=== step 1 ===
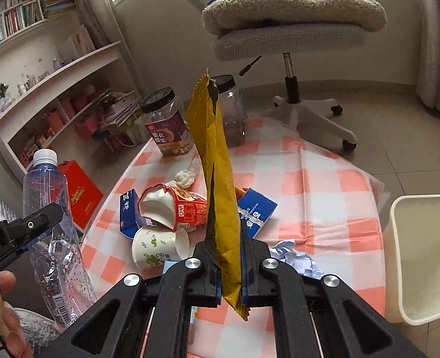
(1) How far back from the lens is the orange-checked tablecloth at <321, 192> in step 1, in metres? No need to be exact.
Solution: 0.31 meters or so.
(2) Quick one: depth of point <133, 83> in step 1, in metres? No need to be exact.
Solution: Close to 1.23 meters.
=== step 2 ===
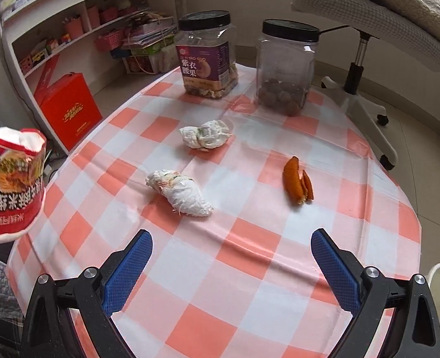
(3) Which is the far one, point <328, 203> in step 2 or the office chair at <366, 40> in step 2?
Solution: The office chair at <366, 40> in step 2 is the more distant one.
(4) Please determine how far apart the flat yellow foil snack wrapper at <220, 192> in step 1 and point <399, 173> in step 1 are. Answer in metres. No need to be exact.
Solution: ~0.81 meters
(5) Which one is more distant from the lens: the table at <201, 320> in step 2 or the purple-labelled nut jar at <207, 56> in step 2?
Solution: I think the purple-labelled nut jar.
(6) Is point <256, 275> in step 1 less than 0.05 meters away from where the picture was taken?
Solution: No.
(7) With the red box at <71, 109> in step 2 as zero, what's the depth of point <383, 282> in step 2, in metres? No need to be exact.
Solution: Approximately -0.63 meters.
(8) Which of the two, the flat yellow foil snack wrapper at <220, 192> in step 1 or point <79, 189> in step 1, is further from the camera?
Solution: Point <79, 189> in step 1 is deeper.
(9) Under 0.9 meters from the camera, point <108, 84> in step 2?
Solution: No.
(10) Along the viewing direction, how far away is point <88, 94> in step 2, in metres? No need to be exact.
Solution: Point <88, 94> in step 2 sits about 0.73 meters away.
